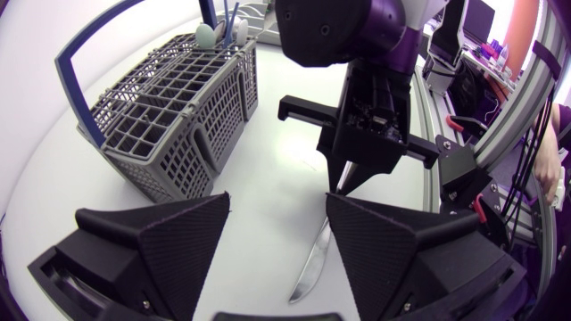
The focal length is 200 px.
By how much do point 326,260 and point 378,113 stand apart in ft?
0.54

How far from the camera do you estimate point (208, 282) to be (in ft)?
0.55

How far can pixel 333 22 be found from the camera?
7.1 centimetres

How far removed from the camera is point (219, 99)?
0.20 m

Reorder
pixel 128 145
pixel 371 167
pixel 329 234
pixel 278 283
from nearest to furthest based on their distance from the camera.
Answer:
pixel 371 167
pixel 128 145
pixel 278 283
pixel 329 234

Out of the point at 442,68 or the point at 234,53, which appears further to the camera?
the point at 442,68

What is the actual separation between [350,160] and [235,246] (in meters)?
0.15

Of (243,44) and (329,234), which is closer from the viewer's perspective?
(329,234)

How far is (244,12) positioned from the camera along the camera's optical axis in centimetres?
62.8

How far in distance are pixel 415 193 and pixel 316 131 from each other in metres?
0.18

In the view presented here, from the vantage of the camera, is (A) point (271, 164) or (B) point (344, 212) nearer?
(B) point (344, 212)

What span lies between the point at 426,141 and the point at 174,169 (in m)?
0.24

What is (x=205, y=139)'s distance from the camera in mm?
193

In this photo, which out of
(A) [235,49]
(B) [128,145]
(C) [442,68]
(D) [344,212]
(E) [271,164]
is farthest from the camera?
(C) [442,68]

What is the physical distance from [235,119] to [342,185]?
0.513ft

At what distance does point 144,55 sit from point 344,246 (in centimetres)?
71.1

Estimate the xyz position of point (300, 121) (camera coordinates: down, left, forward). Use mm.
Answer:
(-37, -36, 311)

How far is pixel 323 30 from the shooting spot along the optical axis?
0.08 meters

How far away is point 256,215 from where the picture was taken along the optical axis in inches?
8.61

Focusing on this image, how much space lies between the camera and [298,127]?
303 millimetres

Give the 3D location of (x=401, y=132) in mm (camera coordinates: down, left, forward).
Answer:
(-8, -77, 107)

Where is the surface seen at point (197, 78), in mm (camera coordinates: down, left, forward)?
(-67, 78, 181)

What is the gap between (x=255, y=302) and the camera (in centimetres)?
15.7
